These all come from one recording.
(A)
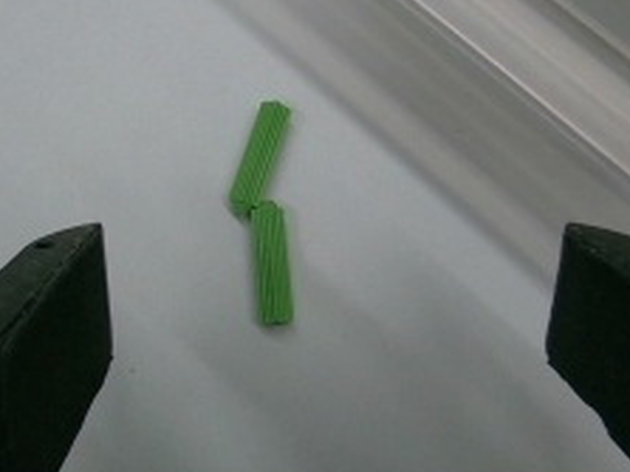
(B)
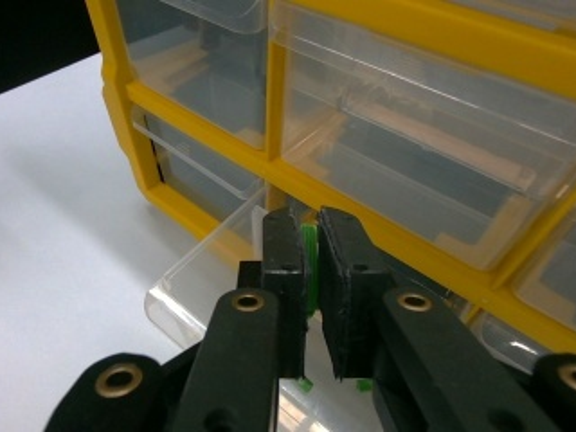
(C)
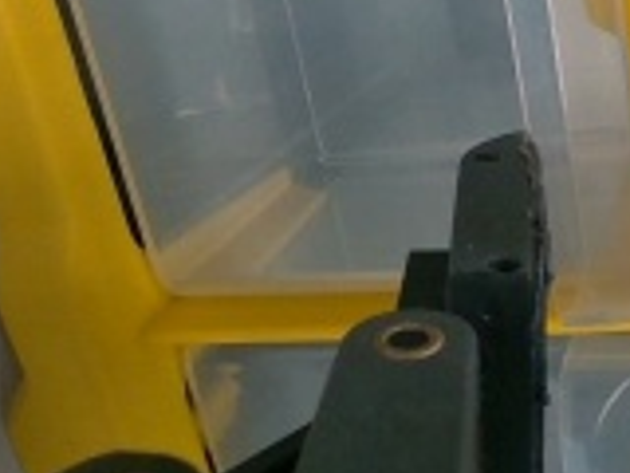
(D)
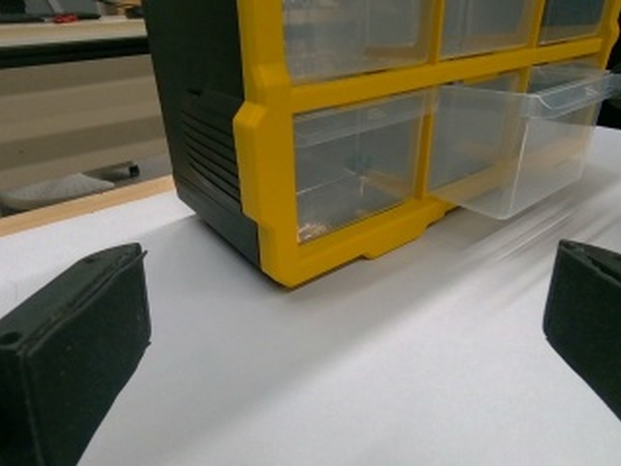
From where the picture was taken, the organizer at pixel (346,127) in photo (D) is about 9.3 in away.
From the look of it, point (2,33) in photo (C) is 4.9 in from the camera.
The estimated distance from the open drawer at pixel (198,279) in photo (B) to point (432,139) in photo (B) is 4.9 in.
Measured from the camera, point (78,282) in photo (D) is 2.9 in away.
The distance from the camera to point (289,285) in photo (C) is 4.9 in.
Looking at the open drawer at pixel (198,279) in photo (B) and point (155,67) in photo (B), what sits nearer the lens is the open drawer at pixel (198,279) in photo (B).
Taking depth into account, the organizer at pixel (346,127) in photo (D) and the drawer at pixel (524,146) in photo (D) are 4.3 in apart.
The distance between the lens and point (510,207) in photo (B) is 5.5 in.
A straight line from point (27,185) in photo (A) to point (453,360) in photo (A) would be 3.8 in long.
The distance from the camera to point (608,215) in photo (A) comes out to 5.4 in.
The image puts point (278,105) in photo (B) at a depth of 7.2 in.
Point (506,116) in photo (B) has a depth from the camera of 4.7 in.
